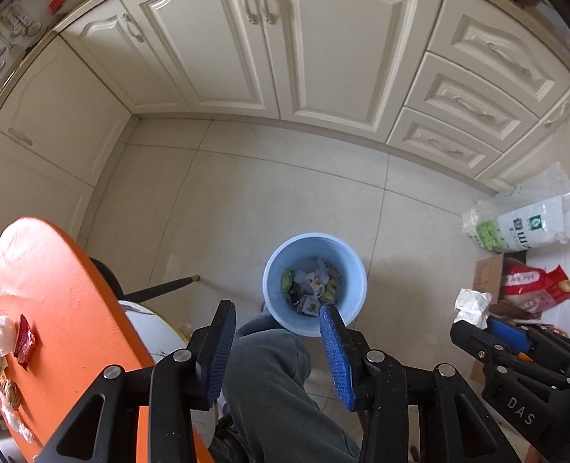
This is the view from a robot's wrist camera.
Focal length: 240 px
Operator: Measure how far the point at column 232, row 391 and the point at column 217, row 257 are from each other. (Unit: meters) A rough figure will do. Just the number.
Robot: 0.59
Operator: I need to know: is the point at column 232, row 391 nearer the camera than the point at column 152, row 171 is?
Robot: yes
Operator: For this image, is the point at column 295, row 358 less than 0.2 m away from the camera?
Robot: no
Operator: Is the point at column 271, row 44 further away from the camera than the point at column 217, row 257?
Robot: no
